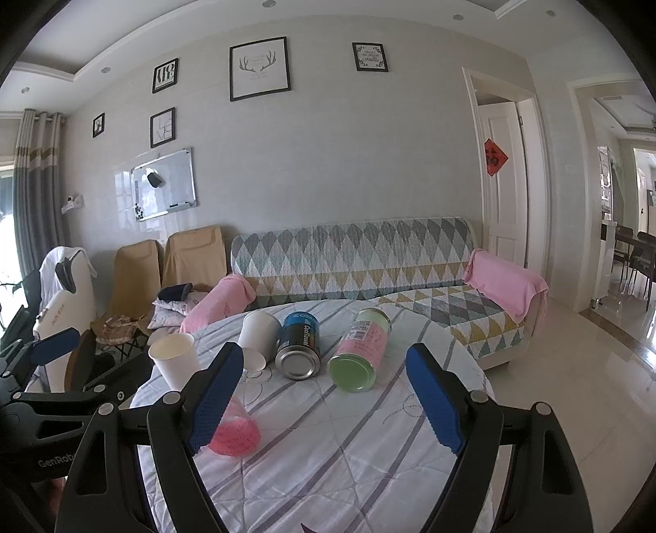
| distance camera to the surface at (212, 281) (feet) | 5 |
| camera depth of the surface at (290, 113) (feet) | 4 |
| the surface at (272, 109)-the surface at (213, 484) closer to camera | surface at (213, 484) |
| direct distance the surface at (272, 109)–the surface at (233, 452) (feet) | 6 |
